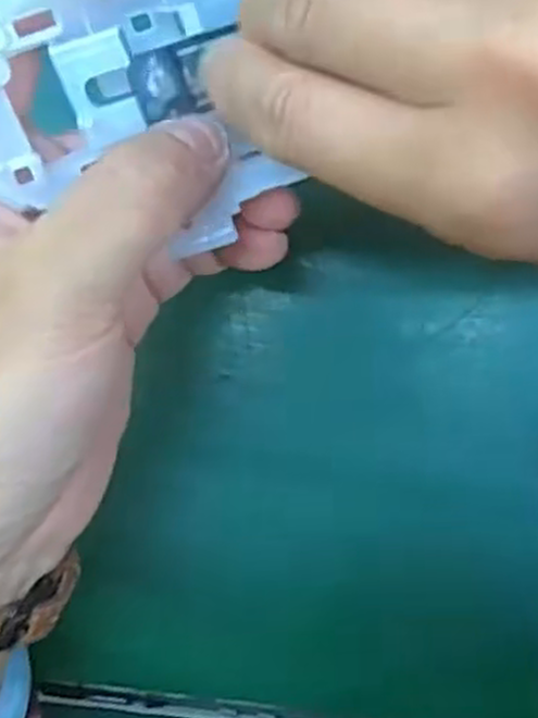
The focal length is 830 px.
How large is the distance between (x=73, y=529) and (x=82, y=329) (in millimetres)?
61

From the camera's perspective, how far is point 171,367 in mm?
270

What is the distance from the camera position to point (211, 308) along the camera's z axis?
0.881 feet

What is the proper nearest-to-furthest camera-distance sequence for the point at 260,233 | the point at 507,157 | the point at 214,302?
the point at 507,157 < the point at 260,233 < the point at 214,302

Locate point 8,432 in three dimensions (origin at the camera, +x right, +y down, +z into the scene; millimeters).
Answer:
(-47, 13, 163)

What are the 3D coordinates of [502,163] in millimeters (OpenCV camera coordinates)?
(36, -30, 122)

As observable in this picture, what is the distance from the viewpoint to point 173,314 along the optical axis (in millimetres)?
265

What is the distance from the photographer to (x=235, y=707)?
0.937 ft

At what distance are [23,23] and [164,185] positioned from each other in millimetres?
49

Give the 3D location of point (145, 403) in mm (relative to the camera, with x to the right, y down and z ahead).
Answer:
(-37, 13, 270)

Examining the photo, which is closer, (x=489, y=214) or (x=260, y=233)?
(x=489, y=214)

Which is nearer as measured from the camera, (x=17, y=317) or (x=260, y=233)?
(x=17, y=317)

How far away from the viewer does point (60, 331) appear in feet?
0.526

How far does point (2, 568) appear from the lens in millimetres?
186

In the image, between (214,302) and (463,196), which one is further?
(214,302)

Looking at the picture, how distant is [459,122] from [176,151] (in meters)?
0.065

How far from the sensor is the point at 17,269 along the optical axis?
0.159 m

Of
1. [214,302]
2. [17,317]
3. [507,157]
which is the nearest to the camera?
[507,157]

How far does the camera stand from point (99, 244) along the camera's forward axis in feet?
0.524

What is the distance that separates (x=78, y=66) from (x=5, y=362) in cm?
6.7

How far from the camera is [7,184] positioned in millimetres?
183
